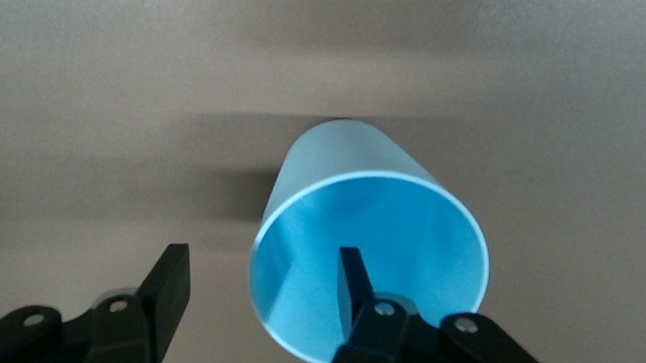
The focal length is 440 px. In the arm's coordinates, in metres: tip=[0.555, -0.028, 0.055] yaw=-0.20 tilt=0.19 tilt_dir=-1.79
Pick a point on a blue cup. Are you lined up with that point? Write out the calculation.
Blue cup: pixel (349, 189)
Going straight down, the gripper lands at: (262, 283)
Error right in the image ≈ 0.041 m
Error up in the image ≈ 0.009 m
Image right, in the arm's axes = (cos(yaw), sin(yaw)) = (cos(-0.20), sin(-0.20)) = (0.980, -0.199)
Image up, in the arm's axes = (-sin(yaw), cos(yaw)) = (0.199, 0.980)
Move = error right · image right + error up · image up = 0.041 · (0.980, -0.199) + 0.009 · (0.199, 0.980) = (0.042, 0.001) m
New position = tip + move = (0.555, -0.028) + (0.042, 0.001) = (0.597, -0.027) m
Length of the move = √(0.042² + 0.001²) = 0.042 m
Lined up (within 0.02 m)? 0.042 ≥ 0.02, so no
